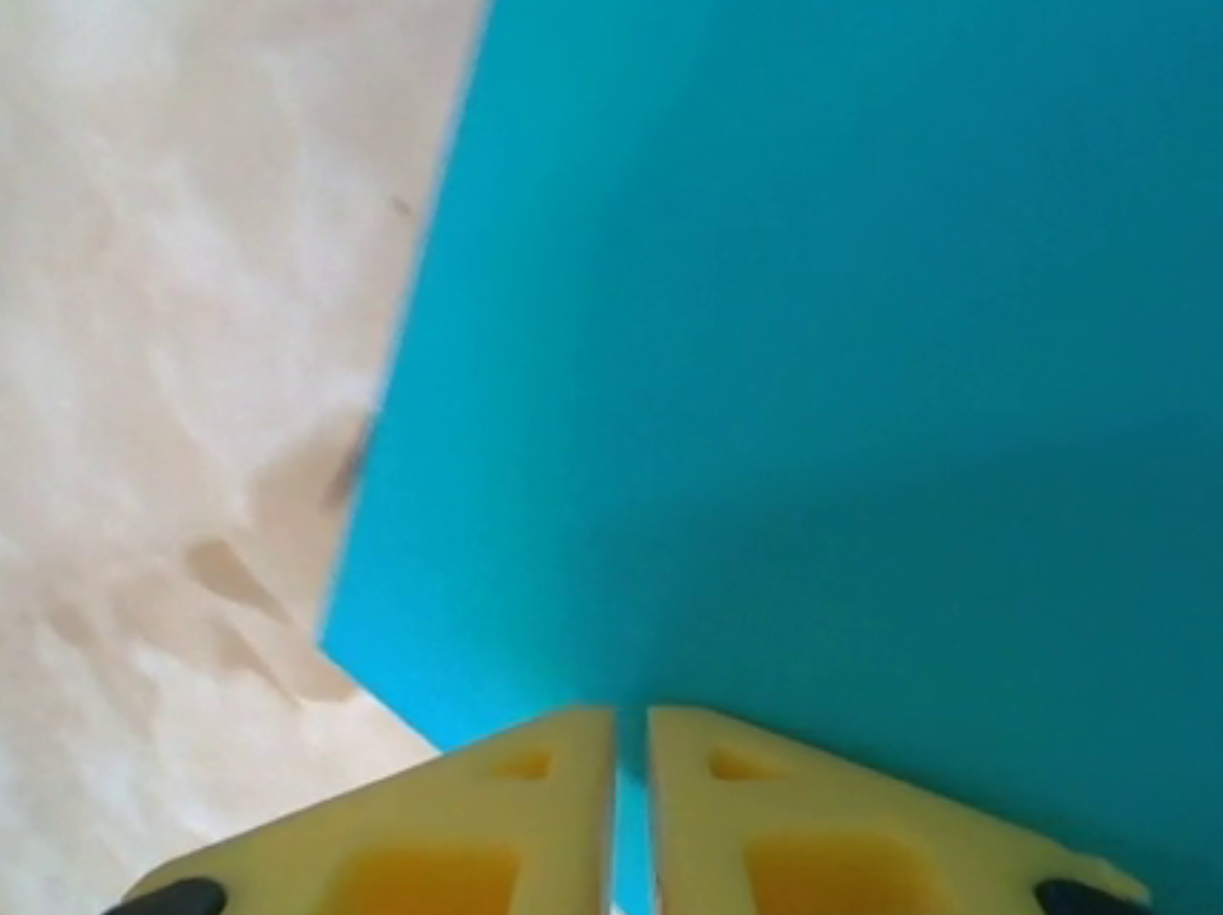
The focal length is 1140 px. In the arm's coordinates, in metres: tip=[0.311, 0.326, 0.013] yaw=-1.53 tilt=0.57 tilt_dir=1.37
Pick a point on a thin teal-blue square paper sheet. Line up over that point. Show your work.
Thin teal-blue square paper sheet: at (1002, 205)
Where the gripper would land: (652, 741)
Gap right in the picture ≈ 0.024 m
Gap up in the picture ≈ 0.049 m
Picture right, in the arm's axes = (cos(yaw), sin(yaw)) = (cos(-1.53), sin(-1.53)) = (0.041, -0.999)
Picture up, in the arm's axes = (-sin(yaw), cos(yaw)) = (0.999, 0.041)
Move = gap right × picture right + gap up × picture up = 0.024 × (0.041, -0.999) + 0.049 × (0.999, 0.041) = (0.050, -0.022) m
New position = tip + move = (0.311, 0.326) + (0.050, -0.022) = (0.361, 0.304) m
Distance to move = √(0.050² + (-0.022)²) = 0.055 m
Lined up to begin with (within 0.02 m)? 0.055 ≥ 0.02, so no
